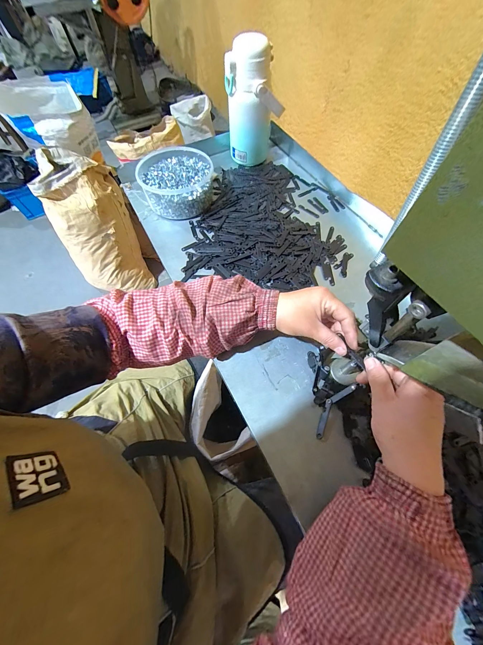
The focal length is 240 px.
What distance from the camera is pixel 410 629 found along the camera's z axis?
6.60 inches

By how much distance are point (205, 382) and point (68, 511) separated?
0.421 m

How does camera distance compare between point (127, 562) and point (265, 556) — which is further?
point (265, 556)

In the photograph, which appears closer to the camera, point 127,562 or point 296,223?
point 127,562

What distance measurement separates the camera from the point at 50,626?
144 mm

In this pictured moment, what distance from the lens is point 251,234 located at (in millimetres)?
466

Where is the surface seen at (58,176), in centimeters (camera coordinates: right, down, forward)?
(-69.8, -55.6, 92.3)

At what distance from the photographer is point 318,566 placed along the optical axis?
0.737 ft

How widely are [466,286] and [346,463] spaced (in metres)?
0.268

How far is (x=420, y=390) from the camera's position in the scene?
229 mm

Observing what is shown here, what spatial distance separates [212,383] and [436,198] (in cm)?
57.8

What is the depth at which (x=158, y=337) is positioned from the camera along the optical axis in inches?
12.43

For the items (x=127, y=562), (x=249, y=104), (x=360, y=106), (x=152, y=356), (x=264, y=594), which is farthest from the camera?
(x=360, y=106)

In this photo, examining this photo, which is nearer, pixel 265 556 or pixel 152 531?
pixel 152 531

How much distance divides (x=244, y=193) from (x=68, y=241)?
936mm

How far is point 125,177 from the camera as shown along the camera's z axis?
0.557 meters

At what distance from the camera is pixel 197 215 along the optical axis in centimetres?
51.2

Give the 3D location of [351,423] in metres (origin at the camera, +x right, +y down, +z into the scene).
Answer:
(0.146, 0.134, 0.323)

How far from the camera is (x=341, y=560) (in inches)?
8.34

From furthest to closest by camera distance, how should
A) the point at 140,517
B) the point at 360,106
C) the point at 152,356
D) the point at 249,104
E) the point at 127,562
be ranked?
the point at 360,106, the point at 249,104, the point at 152,356, the point at 140,517, the point at 127,562

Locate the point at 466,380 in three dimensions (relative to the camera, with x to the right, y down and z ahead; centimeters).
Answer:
(13.6, 3.5, 14.6)

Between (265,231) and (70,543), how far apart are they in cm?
47.9

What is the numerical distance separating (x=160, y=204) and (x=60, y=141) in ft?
3.649
